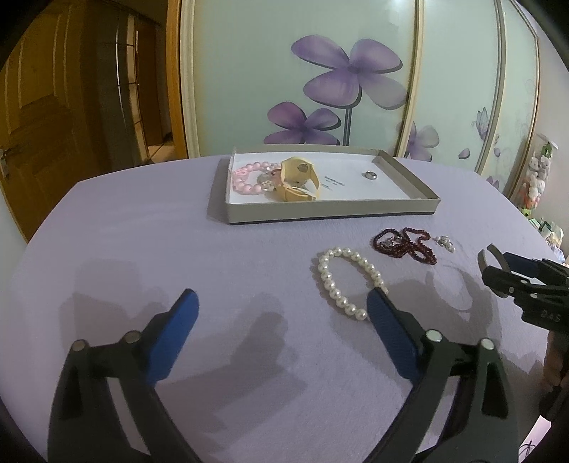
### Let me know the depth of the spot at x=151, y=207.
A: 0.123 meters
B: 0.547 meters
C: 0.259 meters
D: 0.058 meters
C

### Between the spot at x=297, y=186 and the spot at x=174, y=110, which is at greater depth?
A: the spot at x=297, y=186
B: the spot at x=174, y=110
B

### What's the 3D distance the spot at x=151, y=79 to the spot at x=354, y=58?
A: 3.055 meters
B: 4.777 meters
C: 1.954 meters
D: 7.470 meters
A

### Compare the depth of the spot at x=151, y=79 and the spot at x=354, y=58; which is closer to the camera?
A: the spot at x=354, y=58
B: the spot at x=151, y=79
A

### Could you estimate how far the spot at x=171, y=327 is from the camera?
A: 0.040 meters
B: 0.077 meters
B

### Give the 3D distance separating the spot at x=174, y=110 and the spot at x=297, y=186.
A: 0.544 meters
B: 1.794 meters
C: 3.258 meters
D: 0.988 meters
A

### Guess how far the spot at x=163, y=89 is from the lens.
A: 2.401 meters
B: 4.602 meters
A

